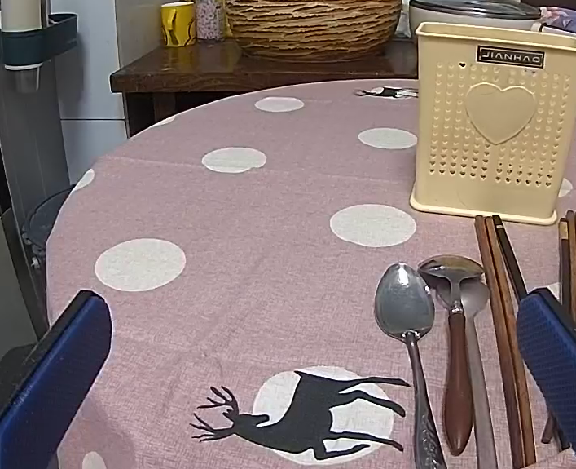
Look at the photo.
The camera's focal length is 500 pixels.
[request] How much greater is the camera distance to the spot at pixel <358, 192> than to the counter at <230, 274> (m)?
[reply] approximately 0.104 m
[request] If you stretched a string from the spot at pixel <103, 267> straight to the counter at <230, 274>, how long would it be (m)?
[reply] approximately 0.099 m
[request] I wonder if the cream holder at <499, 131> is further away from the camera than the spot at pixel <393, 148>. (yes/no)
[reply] no
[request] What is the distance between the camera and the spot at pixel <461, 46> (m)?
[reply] approximately 0.343 m
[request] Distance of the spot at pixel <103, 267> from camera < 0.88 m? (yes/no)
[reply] yes
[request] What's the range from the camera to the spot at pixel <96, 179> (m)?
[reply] approximately 0.492 m
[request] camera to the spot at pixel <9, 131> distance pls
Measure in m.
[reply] approximately 0.829 m
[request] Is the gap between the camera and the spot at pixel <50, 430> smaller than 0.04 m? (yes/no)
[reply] no
